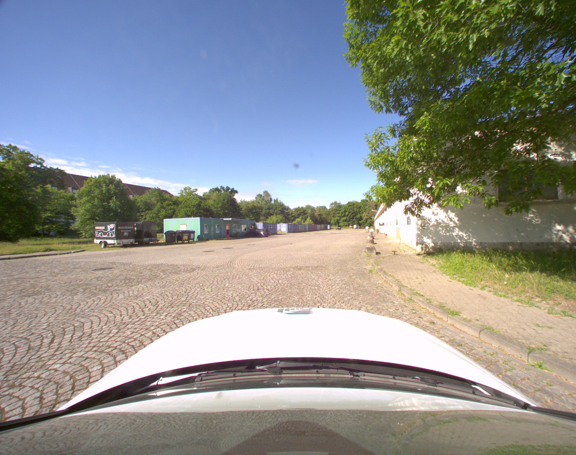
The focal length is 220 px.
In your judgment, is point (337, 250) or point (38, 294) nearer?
point (38, 294)

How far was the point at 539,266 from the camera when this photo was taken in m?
5.52

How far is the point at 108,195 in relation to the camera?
40.6m

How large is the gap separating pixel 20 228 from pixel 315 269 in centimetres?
4312

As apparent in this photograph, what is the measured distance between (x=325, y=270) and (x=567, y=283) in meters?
5.33

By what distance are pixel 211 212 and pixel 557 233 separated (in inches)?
2203

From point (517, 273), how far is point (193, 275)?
339 inches

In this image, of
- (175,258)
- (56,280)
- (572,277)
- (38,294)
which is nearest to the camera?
(572,277)

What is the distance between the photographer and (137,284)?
6.24m

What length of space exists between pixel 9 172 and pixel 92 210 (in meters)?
13.7

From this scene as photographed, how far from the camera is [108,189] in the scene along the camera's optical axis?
39.9m

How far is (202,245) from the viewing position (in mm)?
21667

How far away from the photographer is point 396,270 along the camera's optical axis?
21.8ft

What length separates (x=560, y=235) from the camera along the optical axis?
8.03 metres

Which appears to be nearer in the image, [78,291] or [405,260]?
[78,291]

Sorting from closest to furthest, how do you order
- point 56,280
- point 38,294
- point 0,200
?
point 38,294 → point 56,280 → point 0,200

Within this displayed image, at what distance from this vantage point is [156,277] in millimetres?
7012

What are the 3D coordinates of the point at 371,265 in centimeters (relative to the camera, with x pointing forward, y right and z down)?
(816, 301, 146)

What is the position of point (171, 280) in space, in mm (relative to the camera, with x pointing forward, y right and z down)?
(6533, -3663, 1614)

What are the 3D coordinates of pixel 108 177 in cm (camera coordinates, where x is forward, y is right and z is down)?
(4166, -3543, -930)

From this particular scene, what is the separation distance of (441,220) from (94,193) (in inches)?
2094

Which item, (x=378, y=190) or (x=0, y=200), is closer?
(x=378, y=190)

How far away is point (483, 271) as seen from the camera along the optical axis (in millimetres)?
5290
